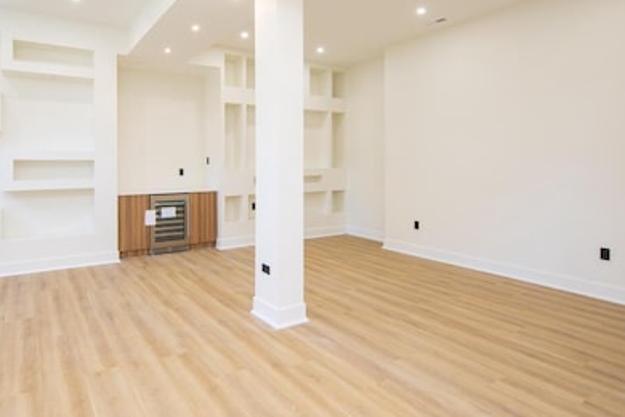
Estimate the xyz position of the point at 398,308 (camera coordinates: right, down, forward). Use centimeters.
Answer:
(70, 87, 371)

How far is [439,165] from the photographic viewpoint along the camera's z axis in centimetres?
546

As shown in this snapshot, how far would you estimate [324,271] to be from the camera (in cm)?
470

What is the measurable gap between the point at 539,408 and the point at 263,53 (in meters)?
2.92

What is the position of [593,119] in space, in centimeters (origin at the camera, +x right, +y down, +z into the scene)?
(269, -96, 423)

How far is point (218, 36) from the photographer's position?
4036mm

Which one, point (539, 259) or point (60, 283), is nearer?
point (60, 283)

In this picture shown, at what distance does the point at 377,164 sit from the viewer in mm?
6747

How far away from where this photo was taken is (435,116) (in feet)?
17.8

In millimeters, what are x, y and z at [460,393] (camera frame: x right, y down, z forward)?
(780, 1023, 2464)

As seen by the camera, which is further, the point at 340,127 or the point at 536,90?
the point at 340,127

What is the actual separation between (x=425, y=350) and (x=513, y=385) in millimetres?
514

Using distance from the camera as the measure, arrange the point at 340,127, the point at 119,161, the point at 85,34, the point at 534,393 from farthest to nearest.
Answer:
the point at 340,127, the point at 119,161, the point at 85,34, the point at 534,393

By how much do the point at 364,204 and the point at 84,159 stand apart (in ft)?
15.8

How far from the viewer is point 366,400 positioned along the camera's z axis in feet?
7.52

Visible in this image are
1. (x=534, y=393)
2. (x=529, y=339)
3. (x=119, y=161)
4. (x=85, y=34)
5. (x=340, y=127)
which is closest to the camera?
(x=534, y=393)

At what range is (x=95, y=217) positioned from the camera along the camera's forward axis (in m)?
4.41

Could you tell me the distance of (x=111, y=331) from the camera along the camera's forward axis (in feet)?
9.04

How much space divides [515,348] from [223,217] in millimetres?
3886

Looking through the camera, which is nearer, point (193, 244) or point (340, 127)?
point (193, 244)

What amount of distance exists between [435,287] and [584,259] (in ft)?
4.74

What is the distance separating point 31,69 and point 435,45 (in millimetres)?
5382

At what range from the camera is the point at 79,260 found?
431 cm
